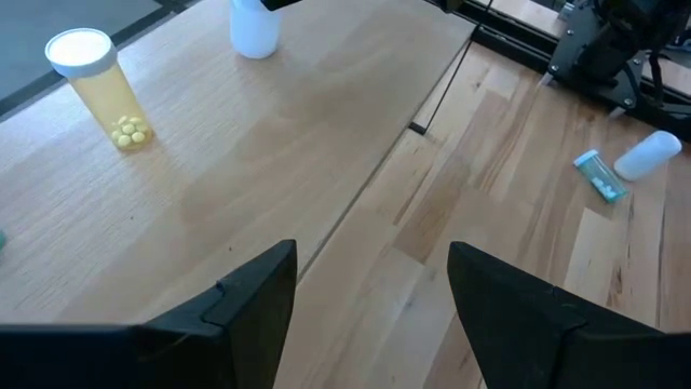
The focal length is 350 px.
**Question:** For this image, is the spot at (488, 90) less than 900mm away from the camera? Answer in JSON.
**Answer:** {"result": true}

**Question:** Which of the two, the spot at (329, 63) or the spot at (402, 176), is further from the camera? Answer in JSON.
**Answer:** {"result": "spot at (402, 176)"}

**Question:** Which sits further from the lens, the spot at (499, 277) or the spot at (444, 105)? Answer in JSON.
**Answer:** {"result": "spot at (444, 105)"}

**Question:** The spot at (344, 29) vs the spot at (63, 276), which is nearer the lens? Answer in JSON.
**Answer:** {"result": "spot at (63, 276)"}

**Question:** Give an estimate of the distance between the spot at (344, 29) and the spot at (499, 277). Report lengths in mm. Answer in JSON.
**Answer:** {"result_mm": 259}

